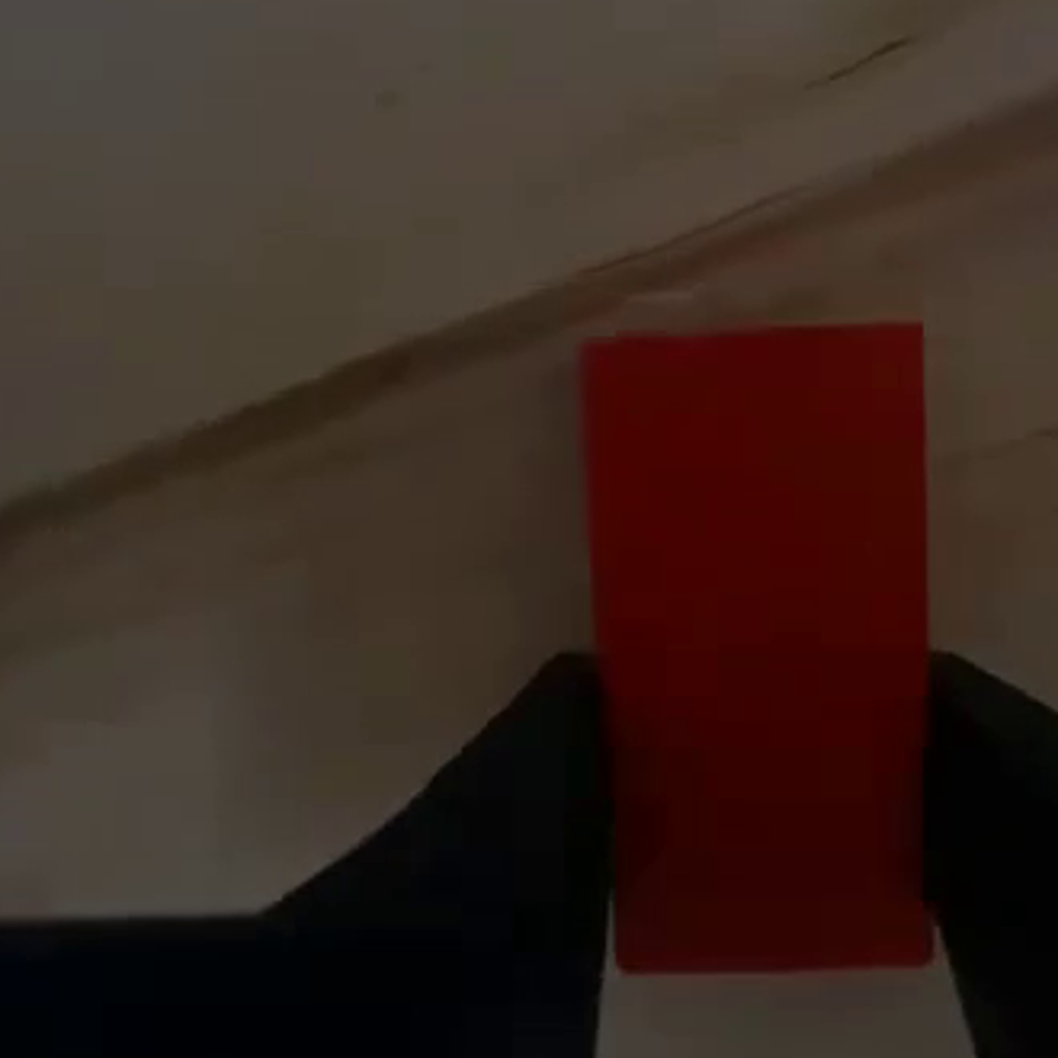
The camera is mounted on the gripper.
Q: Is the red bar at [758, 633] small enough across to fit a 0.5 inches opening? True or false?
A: false
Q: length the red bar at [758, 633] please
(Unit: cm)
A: 5.6 centimeters
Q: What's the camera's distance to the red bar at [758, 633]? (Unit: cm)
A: 8.8 centimeters
